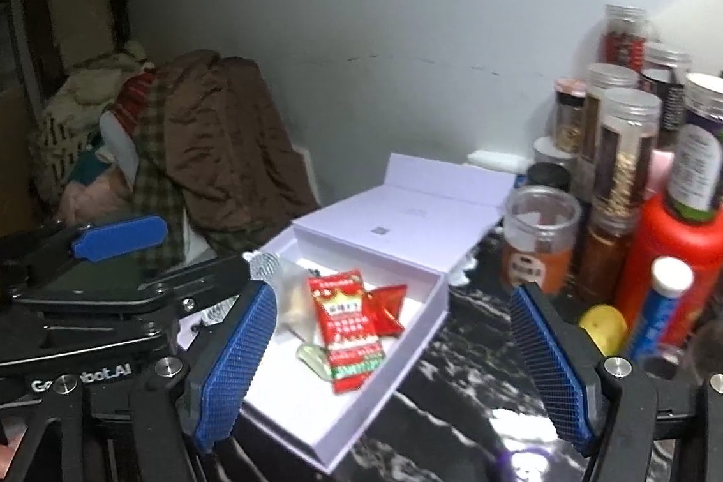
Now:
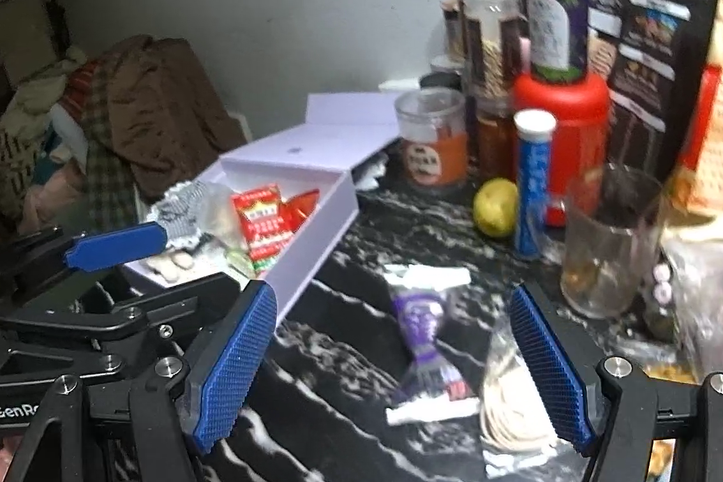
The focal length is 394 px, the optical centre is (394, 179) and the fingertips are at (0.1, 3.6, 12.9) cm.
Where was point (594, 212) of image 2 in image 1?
[696, 358]
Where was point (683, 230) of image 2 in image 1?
out of view
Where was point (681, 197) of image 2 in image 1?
out of view
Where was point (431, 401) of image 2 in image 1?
out of view
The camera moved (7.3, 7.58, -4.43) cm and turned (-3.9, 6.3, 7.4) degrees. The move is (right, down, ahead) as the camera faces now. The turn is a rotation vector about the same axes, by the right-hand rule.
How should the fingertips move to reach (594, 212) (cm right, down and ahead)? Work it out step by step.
Same point in image 1: (696, 358)
Lens distortion: too large to triangulate
Depth by eye ≈ 31.2 cm
Right of the camera ≈ 17.5 cm
Down from the camera ≈ 2.9 cm
Offset = (right, down, depth) - fingertips = (17.5, 2.9, 31.2) - (0.1, 3.6, 12.9) = (17.4, -0.7, 18.3) cm
Would closing now pinch that exact spot? no
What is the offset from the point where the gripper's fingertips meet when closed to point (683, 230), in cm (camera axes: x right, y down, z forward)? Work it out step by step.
Same point in image 1: out of view, so can't triangulate
Depth by eye ≈ 25.4 cm
Right of the camera ≈ 23.4 cm
Down from the camera ≈ 4.1 cm
Offset = (right, down, depth) - fingertips = (23.4, 4.1, 25.4) - (0.1, 3.6, 12.9) = (23.3, 0.5, 12.5) cm
Would closing now pinch that exact spot? no
